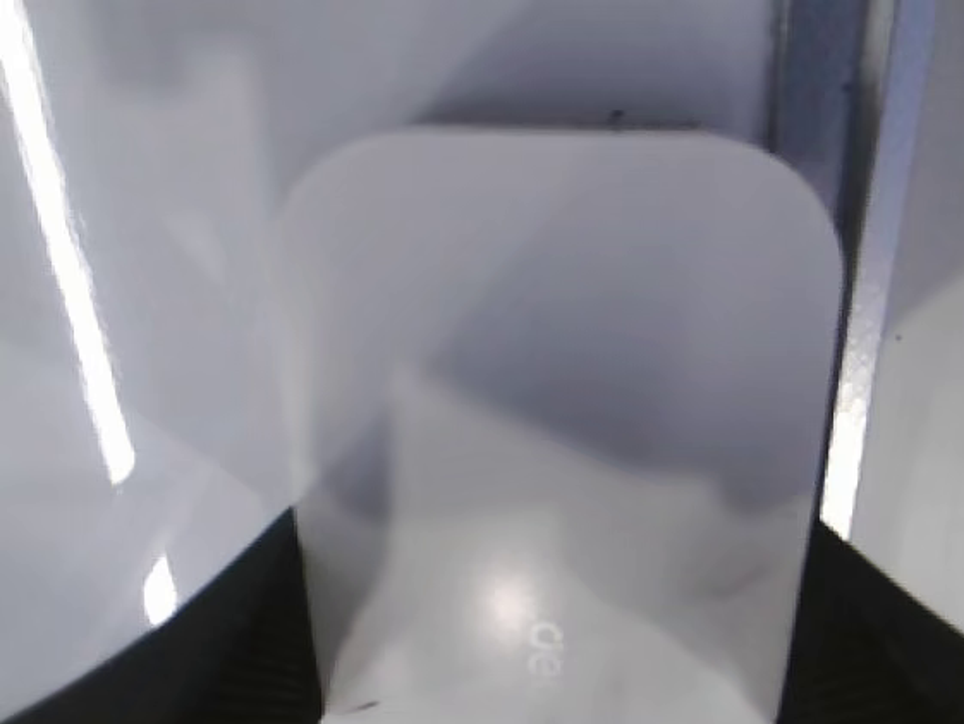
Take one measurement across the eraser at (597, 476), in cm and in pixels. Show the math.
Actual size ≈ 5.9 cm
Edges: (317, 476), (817, 476)
Size in pixels = 817 − 317 = 500 px
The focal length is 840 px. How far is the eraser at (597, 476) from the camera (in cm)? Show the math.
Depth = focal length × actual size ÷ size in pixels = 840 × 5.9 ÷ 500 = 9.9 cm
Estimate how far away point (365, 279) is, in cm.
9.4
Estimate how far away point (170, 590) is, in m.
0.15
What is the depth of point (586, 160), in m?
0.09
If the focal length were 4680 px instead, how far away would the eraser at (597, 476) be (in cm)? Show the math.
Depth = focal length × actual size ÷ size in pixels = 4680 × 5.9 ÷ 500 = 55.2 cm
